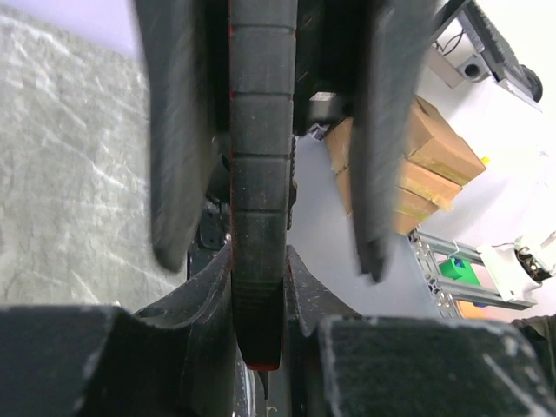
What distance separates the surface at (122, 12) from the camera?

54.4 cm

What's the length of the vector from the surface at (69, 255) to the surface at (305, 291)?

32.9 cm

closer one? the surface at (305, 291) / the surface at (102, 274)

The surface at (305, 291)

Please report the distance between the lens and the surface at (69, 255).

33.8 cm

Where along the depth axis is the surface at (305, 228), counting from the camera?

56.9 cm

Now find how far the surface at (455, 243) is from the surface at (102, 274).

79.3 cm

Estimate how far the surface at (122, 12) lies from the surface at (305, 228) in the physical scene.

46.1 cm

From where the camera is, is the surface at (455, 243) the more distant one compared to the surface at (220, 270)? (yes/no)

Yes

